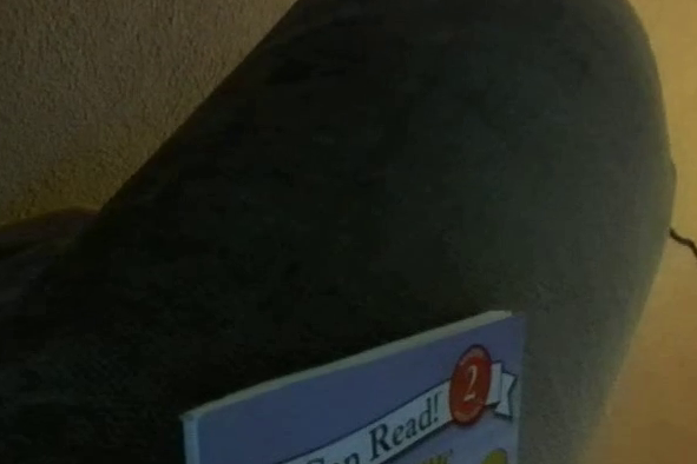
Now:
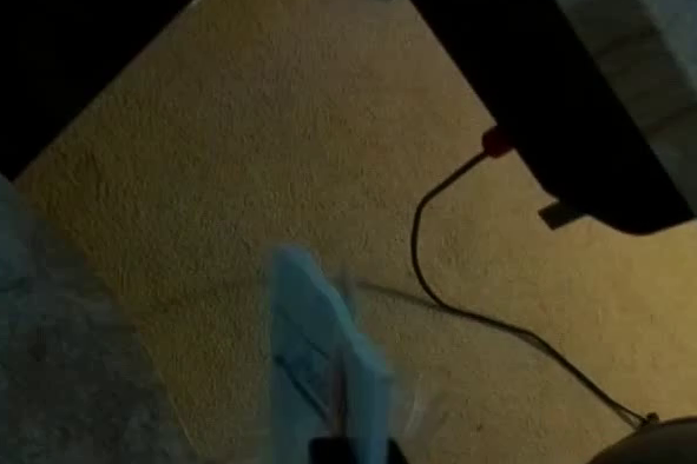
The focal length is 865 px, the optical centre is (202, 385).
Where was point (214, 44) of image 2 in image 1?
out of view
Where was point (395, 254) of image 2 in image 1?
out of view
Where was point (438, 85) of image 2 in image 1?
out of view
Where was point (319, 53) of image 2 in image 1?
out of view
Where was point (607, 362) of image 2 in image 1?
hidden
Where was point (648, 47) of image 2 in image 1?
out of view
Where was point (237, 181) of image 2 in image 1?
out of view
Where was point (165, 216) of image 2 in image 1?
out of view
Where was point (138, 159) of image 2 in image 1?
out of view
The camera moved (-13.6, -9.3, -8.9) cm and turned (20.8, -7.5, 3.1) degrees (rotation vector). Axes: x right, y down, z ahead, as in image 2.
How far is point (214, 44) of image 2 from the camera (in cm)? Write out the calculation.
In image 1: out of view, so can't triangulate
Estimated depth ≈ 126.0 cm
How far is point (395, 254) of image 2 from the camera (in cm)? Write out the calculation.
In image 1: out of view, so can't triangulate
Estimated depth ≈ 140.0 cm
